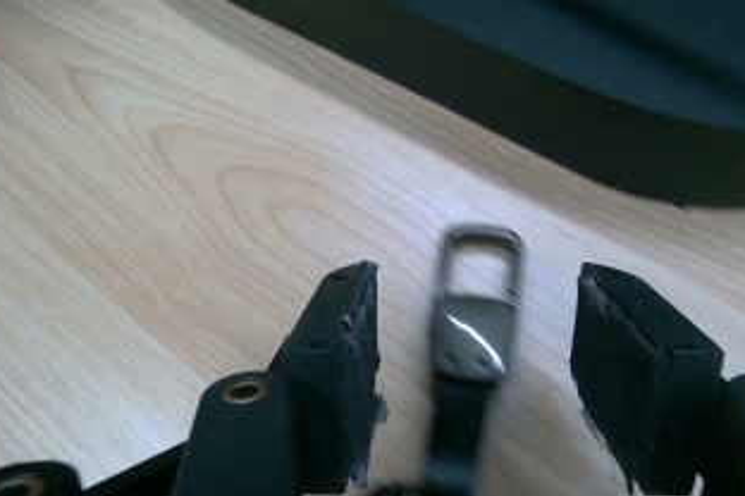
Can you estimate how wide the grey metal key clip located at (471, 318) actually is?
2.0 cm.
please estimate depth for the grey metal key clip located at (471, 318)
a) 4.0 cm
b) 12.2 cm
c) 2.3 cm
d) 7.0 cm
b
